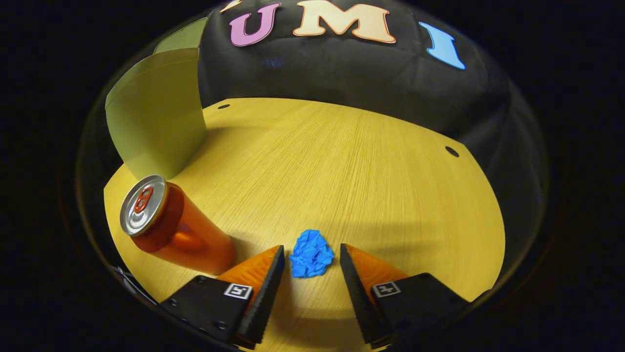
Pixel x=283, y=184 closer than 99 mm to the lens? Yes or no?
no
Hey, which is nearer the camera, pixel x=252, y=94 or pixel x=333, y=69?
pixel x=333, y=69
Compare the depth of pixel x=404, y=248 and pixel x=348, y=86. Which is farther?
pixel x=348, y=86
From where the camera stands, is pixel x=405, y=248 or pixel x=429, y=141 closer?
pixel x=405, y=248
